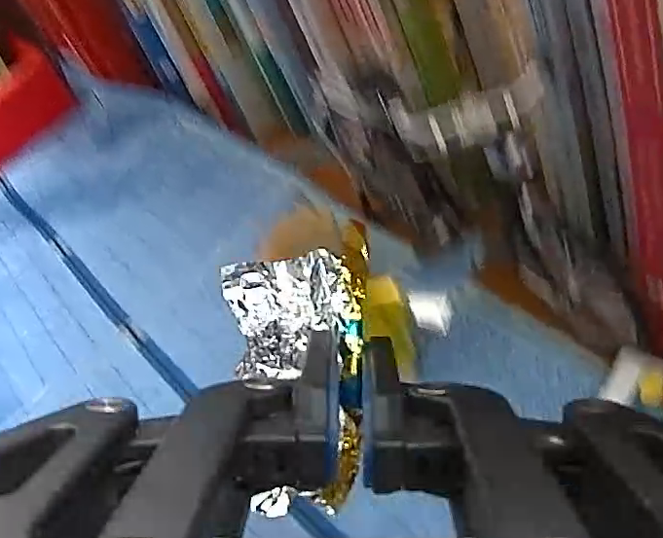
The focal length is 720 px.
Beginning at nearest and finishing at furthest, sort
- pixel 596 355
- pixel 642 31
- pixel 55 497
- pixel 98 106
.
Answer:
1. pixel 55 497
2. pixel 642 31
3. pixel 596 355
4. pixel 98 106

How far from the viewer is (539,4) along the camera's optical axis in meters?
0.214

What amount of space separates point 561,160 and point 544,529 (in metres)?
0.195

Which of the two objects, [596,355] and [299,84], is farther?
[299,84]

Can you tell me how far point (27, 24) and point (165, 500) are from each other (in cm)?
54.5

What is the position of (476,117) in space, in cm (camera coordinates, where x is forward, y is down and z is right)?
(22.3, -4.8, 4.6)

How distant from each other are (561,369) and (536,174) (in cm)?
7.6

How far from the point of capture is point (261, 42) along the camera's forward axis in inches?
14.61

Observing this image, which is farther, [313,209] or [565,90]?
[313,209]

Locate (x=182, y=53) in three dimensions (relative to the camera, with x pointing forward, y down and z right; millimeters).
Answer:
(397, -122, -86)

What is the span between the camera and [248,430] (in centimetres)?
8.9

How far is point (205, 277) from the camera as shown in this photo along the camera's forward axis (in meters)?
0.362

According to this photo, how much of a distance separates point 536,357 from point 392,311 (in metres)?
0.058

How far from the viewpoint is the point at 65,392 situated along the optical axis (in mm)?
345

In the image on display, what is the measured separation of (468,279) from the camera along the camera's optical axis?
0.302 m

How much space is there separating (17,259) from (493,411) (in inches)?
16.16

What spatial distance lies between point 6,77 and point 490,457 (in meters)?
0.617

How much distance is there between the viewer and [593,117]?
0.801 feet

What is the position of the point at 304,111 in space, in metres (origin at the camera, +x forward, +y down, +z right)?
(0.388, -0.085, -0.015)

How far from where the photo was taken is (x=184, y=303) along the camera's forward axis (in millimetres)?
358

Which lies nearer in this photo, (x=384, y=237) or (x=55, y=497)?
(x=55, y=497)

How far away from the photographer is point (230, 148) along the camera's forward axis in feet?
1.326

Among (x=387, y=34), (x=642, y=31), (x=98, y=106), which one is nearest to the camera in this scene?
(x=642, y=31)
